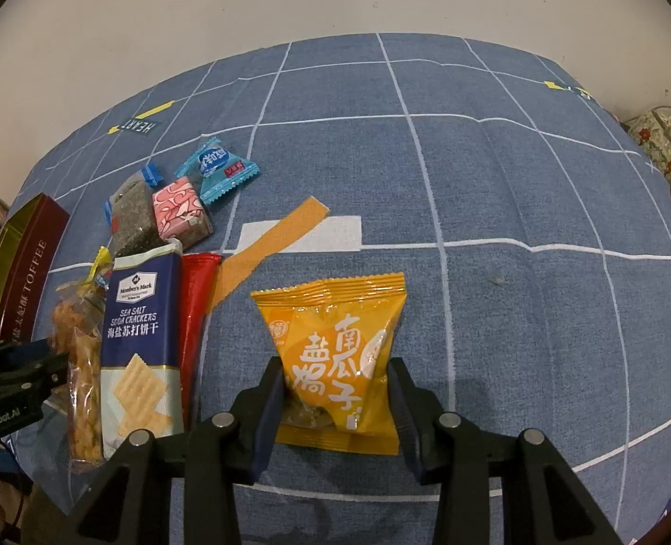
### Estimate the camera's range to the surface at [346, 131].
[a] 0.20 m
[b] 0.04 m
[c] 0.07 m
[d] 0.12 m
a

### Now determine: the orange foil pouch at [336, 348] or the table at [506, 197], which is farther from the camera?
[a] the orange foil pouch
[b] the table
b

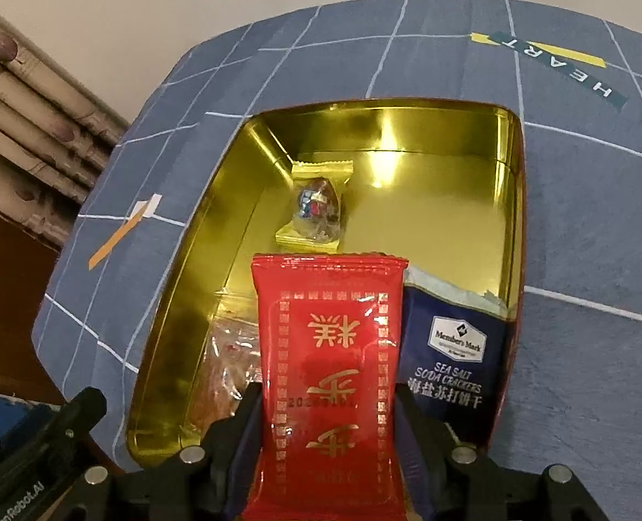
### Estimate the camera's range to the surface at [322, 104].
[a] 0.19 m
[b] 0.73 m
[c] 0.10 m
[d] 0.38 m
a

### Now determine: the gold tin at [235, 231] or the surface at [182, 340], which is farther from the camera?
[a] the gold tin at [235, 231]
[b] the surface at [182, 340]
a

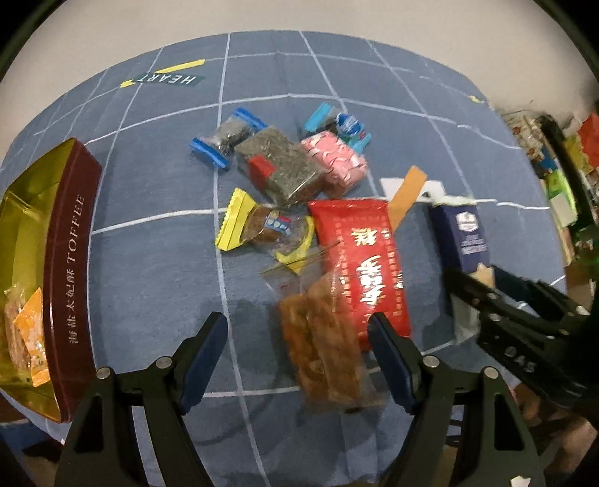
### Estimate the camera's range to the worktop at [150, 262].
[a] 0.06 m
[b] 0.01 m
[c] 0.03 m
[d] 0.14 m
d

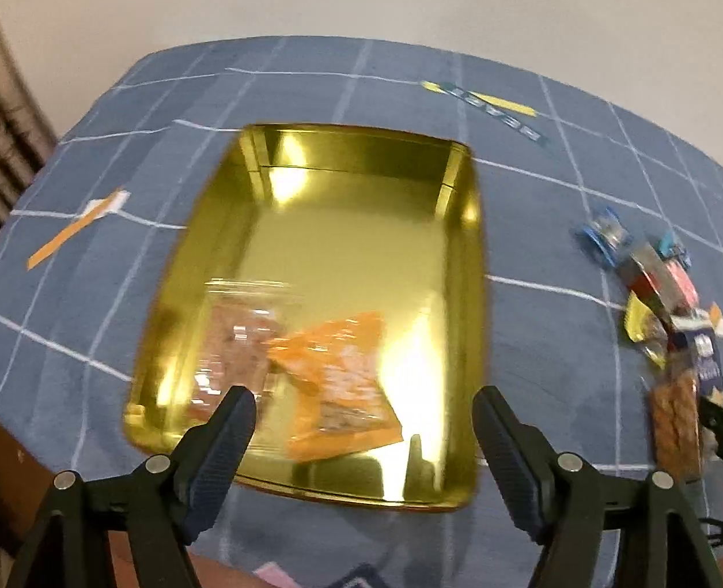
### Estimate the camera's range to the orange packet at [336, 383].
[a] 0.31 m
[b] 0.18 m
b

